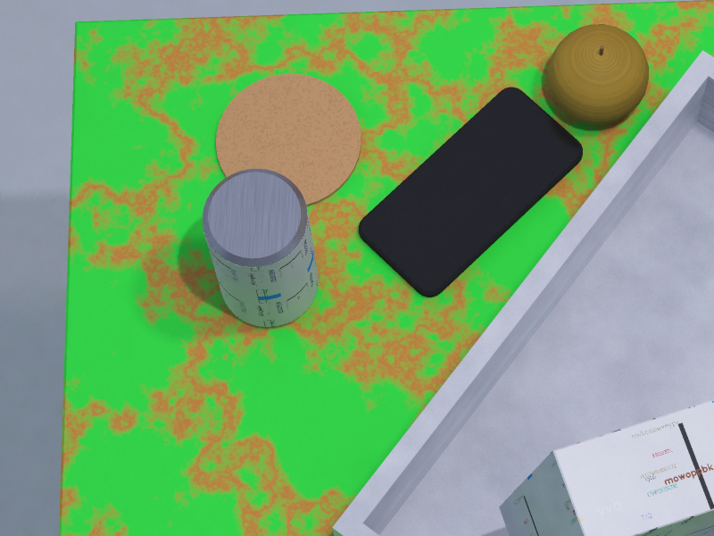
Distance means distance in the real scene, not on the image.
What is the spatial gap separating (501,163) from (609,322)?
0.133 meters

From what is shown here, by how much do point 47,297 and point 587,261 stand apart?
1.141 meters

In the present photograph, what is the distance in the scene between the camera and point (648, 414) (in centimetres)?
144.8

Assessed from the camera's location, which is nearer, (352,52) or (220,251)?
(220,251)

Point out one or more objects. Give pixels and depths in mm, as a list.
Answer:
- coaster (292, 133): 1528 mm
- phone (470, 191): 1503 mm

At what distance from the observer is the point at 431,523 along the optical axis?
1.428m

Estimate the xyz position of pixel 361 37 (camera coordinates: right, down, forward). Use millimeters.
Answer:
(3, -162, 1557)

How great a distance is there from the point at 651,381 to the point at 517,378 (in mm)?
88

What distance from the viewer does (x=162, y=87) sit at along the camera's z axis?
1.549 m

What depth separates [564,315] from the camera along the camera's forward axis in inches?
58.04

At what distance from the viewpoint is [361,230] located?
1496mm

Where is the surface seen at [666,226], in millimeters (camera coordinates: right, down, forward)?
(208, -28, 1494)

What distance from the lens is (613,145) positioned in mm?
1519

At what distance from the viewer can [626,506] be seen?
119.0cm

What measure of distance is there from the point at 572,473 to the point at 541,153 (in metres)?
0.370

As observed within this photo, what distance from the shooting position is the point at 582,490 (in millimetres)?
1190

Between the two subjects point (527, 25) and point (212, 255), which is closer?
point (212, 255)

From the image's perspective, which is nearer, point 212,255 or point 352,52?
point 212,255
